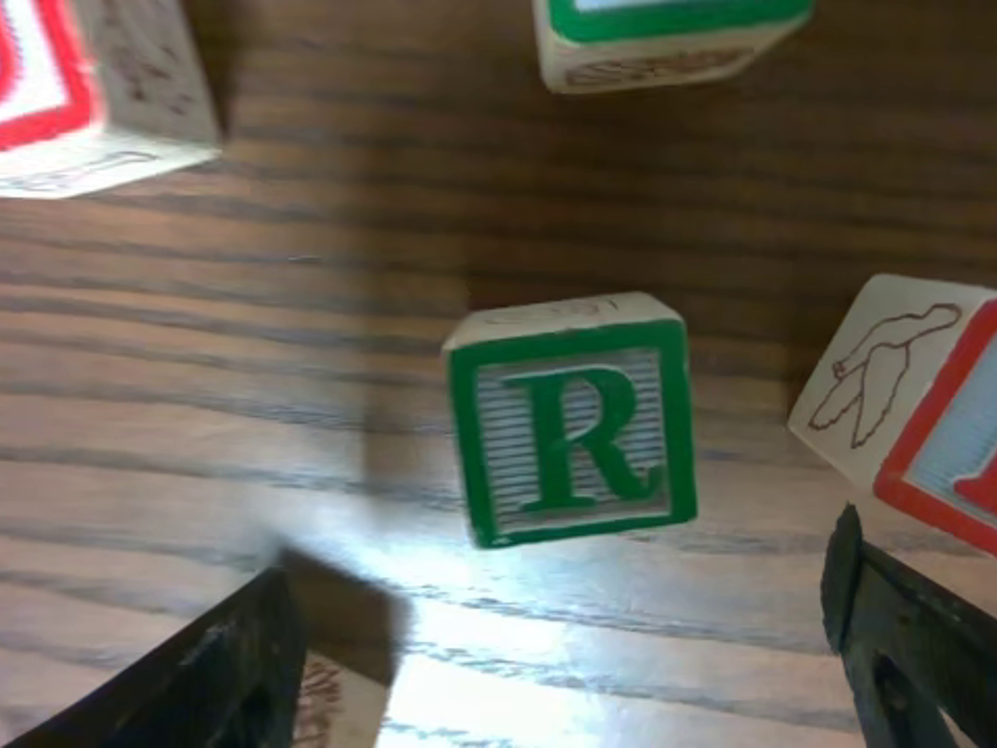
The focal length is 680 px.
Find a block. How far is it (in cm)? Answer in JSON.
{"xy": [566, 366], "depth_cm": 8.3}
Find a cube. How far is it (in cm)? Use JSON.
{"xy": [52, 107], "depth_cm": 7.6}
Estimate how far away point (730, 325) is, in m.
0.11
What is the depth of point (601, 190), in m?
0.11
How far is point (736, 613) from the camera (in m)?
0.12
